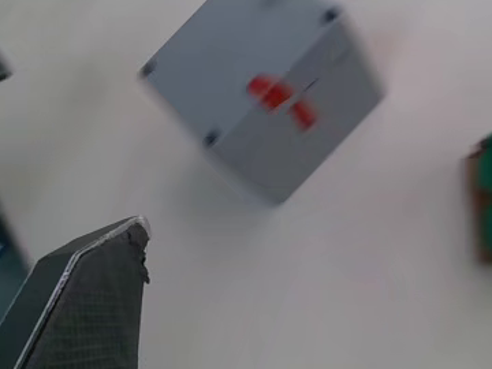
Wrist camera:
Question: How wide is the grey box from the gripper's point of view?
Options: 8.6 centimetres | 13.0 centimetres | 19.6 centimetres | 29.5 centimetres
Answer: 8.6 centimetres

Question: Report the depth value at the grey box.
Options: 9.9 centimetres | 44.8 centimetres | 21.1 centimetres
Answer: 21.1 centimetres

